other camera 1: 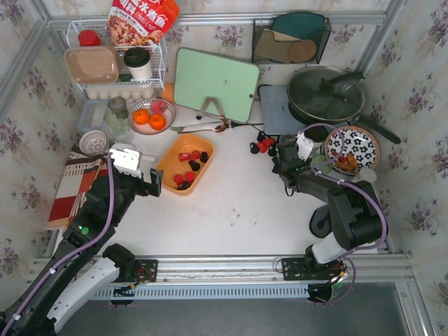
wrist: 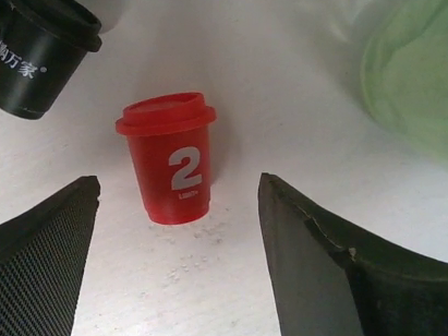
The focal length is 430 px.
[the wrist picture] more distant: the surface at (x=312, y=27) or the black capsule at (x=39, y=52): surface at (x=312, y=27)
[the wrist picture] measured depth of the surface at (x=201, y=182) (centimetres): 15.5
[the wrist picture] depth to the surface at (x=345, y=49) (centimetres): 17.2
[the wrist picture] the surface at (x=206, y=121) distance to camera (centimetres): 14.7
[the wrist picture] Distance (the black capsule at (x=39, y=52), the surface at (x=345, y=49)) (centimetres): 11.6
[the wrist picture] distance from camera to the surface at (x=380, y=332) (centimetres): 6.7
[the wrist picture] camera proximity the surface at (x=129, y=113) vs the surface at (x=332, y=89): surface at (x=129, y=113)
